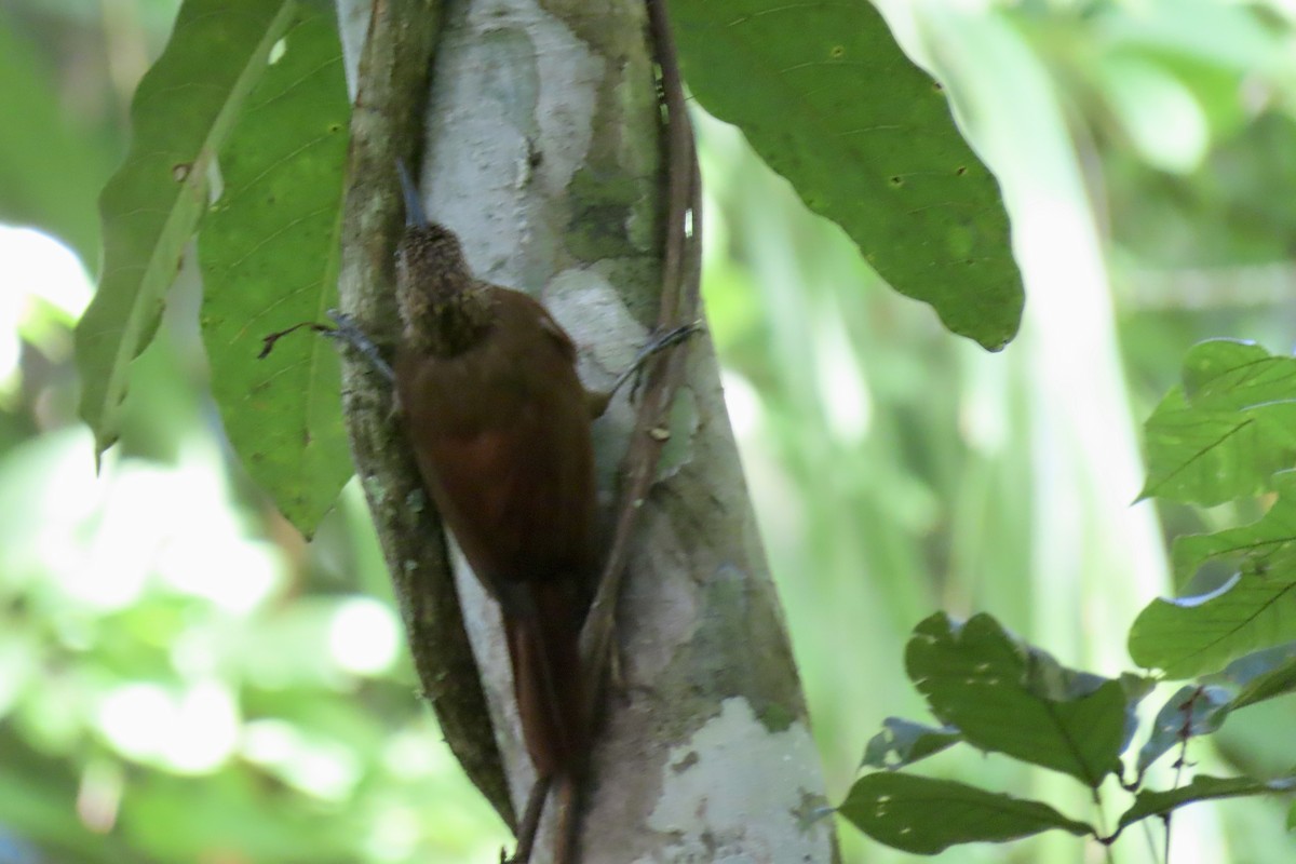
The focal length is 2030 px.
Which has the bigger maximum extent, the bird or the green leaf at pixel column 945, row 813? Answer: The bird.
Can you estimate how wide the bird actually is, in cm? Answer: ~7.5 cm.
